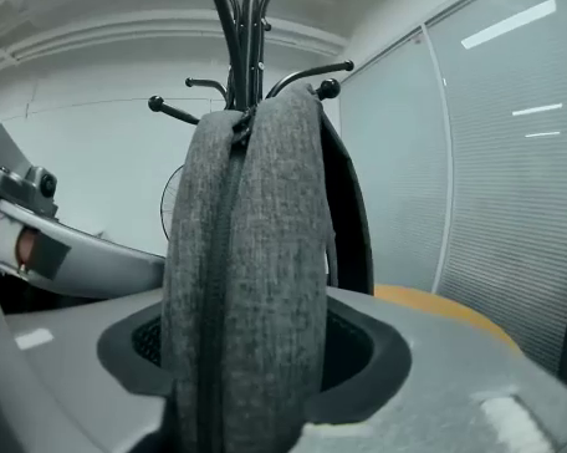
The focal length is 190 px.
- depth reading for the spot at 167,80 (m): 1.3
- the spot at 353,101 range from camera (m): 1.5
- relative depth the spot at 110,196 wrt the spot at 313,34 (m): 0.2
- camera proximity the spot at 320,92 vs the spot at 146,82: spot at 320,92
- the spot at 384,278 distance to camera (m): 1.4
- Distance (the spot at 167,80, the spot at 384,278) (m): 2.7
